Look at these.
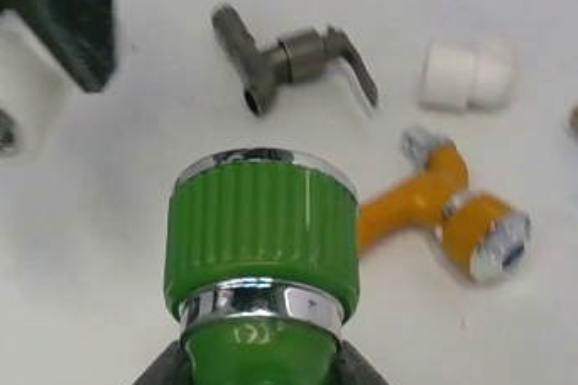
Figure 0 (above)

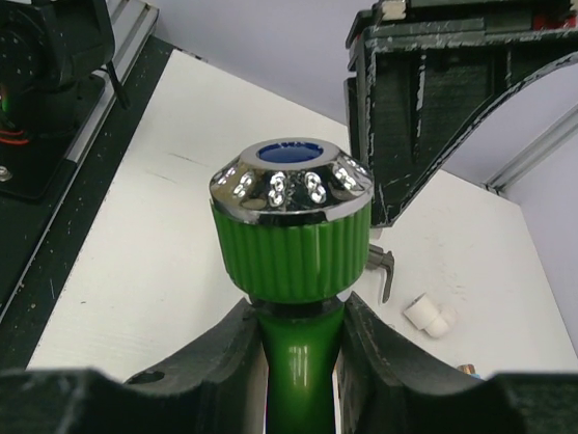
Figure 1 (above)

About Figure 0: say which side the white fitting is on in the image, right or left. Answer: right
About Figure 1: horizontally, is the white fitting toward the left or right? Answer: right
